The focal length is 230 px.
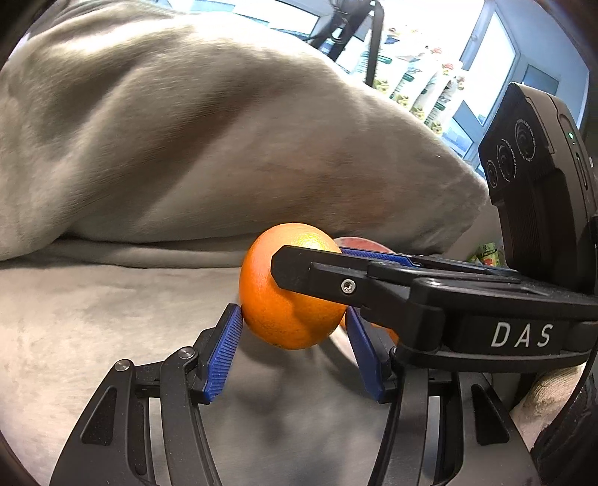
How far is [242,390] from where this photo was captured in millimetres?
137

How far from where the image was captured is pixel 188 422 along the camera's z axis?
0.043m

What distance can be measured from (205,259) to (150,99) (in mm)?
147

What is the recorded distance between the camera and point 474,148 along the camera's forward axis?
4.350ft

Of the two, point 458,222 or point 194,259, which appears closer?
point 194,259

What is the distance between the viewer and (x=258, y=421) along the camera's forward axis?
0.124 meters

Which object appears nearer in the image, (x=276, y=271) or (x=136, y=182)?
(x=276, y=271)

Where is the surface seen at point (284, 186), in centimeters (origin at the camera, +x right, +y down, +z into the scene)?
(-0.7, -4.6, 16.9)

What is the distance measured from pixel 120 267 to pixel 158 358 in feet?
0.296

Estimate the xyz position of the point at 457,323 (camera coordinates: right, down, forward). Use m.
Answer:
(0.035, 0.016, 0.038)

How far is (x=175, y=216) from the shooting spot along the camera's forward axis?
6.20 inches

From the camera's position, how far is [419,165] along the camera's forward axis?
216 millimetres

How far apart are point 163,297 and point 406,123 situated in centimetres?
26.4

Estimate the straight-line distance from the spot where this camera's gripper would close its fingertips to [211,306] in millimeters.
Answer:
83

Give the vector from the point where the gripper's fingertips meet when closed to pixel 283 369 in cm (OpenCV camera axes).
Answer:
(-0.9, 6.0, 3.0)

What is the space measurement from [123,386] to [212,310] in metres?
0.125

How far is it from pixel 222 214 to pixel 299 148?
7.7 cm

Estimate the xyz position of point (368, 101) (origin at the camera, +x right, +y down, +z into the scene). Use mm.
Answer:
(58, -116, 147)

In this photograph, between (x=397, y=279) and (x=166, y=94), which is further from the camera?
(x=166, y=94)

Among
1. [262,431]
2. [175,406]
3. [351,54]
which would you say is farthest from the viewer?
[351,54]

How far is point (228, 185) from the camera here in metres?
0.155

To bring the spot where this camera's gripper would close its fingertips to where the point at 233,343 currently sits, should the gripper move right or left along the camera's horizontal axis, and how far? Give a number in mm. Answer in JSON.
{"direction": "left", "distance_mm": 29}

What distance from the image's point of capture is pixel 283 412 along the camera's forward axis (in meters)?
0.134

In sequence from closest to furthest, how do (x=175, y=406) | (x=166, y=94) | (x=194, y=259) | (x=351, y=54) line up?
(x=175, y=406) < (x=166, y=94) < (x=194, y=259) < (x=351, y=54)

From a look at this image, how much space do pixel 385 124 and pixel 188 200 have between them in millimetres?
171

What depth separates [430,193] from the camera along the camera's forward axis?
0.263 metres

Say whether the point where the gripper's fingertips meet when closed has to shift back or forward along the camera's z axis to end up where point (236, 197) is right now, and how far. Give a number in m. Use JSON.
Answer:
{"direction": "forward", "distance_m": 0.033}
